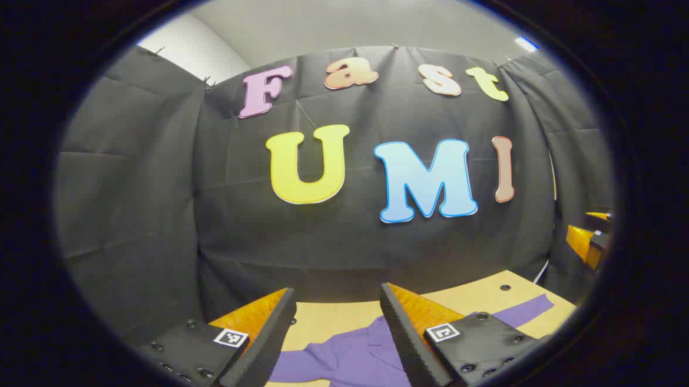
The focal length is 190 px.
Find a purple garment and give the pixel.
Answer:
(357, 364)

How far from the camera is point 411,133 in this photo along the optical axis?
0.707m

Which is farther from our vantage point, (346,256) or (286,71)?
(286,71)

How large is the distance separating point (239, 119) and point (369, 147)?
2.420ft

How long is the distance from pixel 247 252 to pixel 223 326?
2.632ft

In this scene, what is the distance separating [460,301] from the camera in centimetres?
50.9

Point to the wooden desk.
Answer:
[486, 296]

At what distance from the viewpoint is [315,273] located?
2.272ft

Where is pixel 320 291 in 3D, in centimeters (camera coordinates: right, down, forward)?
(-9.4, 46.3, 68.2)

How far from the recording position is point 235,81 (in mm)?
908

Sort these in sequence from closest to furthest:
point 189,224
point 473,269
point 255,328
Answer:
point 255,328
point 473,269
point 189,224

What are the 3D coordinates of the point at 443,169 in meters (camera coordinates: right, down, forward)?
(0.388, -0.110, 0.659)

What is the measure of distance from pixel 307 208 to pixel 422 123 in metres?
0.629

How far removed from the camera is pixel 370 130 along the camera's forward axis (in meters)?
0.744

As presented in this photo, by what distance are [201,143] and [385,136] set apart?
3.362ft

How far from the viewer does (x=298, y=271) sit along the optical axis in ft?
2.304

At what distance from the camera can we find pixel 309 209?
733 millimetres

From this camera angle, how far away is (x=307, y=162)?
77.8cm

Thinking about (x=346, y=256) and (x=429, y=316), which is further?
(x=346, y=256)
